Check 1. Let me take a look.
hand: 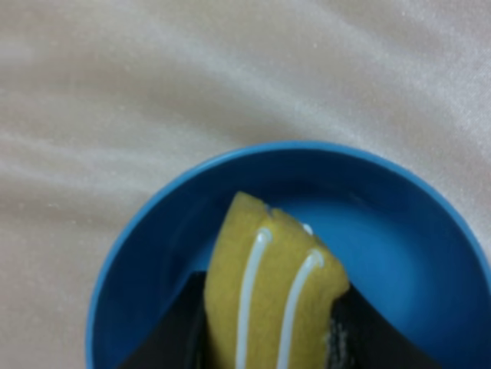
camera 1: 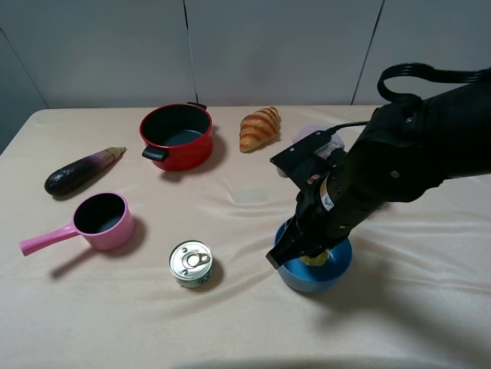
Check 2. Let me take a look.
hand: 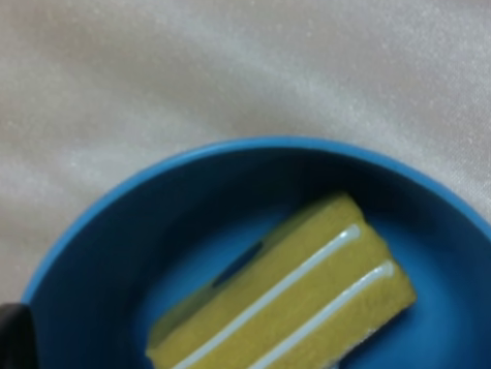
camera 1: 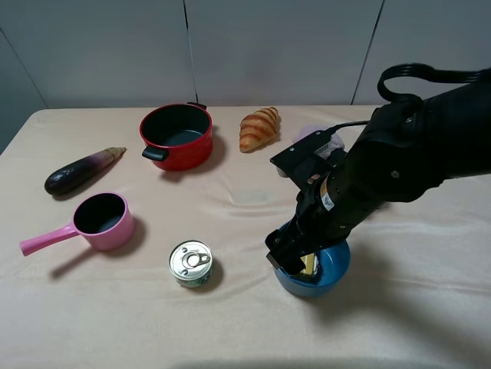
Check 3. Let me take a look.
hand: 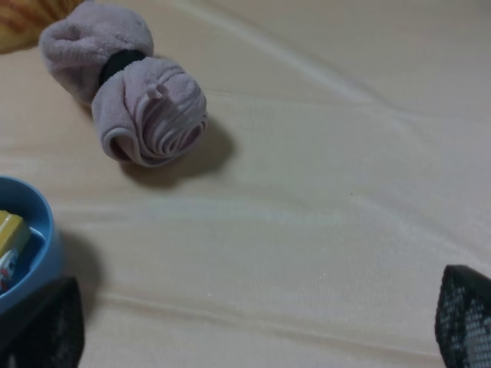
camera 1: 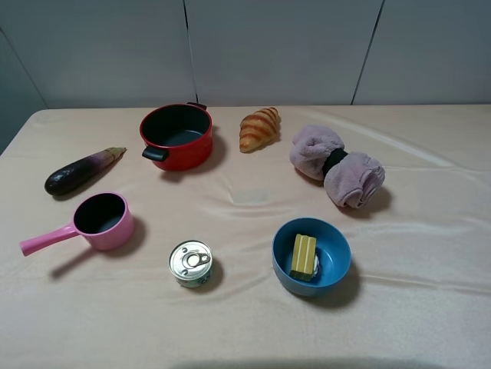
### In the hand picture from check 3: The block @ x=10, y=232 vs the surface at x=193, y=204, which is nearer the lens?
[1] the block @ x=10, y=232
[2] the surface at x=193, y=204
1

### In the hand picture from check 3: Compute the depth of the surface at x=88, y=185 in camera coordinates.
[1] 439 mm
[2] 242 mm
1

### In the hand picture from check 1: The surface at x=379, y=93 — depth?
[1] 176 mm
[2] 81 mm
1

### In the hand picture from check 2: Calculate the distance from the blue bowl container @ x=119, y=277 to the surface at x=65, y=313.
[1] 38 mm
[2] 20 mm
2

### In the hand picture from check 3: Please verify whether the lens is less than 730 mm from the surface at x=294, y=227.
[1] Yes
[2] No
1

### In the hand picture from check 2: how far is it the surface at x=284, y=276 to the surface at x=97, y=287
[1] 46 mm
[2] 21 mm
1

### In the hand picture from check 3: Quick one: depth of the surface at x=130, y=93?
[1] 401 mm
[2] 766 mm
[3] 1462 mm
1

